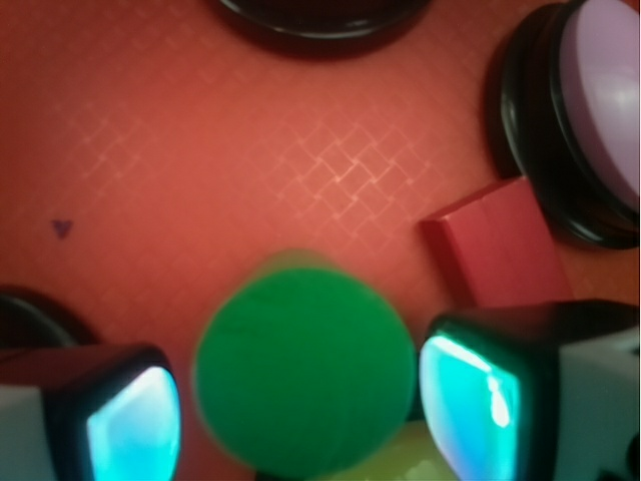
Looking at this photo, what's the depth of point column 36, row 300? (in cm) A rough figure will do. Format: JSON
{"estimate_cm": 9}
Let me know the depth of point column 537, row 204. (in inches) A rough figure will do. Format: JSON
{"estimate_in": 3}
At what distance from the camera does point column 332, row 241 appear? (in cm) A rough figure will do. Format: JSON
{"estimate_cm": 10}
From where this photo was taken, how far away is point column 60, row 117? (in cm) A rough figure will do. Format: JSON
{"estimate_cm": 10}
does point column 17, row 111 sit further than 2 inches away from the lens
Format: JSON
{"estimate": true}
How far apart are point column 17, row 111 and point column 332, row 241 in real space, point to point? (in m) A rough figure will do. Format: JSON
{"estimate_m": 0.11}
